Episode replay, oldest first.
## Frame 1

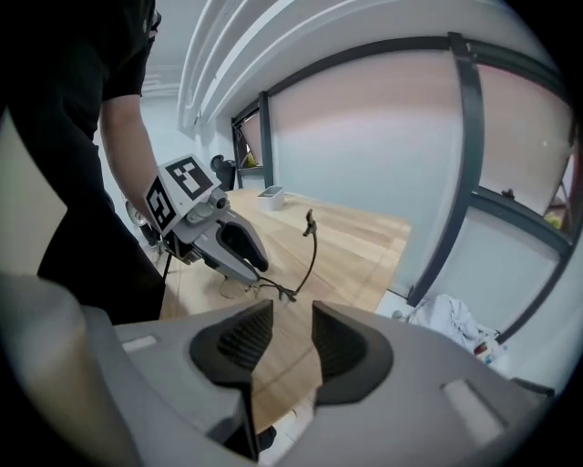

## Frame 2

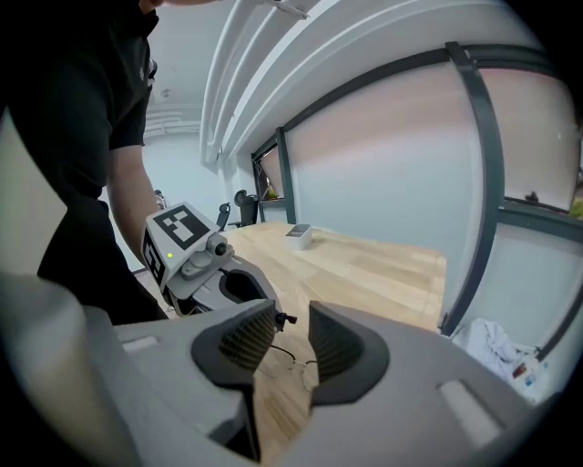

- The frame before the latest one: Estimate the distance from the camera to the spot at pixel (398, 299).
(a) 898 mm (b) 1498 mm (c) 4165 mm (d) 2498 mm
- (a) 898 mm
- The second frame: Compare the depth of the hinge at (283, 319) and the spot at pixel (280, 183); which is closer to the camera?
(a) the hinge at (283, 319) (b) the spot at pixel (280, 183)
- (a) the hinge at (283, 319)
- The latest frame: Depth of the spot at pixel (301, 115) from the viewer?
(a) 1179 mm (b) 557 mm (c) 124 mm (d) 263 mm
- (a) 1179 mm
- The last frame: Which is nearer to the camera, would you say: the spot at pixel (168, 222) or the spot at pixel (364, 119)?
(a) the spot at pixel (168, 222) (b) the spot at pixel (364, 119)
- (a) the spot at pixel (168, 222)
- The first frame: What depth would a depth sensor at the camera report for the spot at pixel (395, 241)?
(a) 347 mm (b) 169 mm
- (a) 347 mm
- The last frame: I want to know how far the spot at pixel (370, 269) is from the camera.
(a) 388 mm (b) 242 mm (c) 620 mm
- (a) 388 mm
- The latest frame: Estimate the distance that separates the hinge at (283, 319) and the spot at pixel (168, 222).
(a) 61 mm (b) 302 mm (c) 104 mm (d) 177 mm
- (d) 177 mm
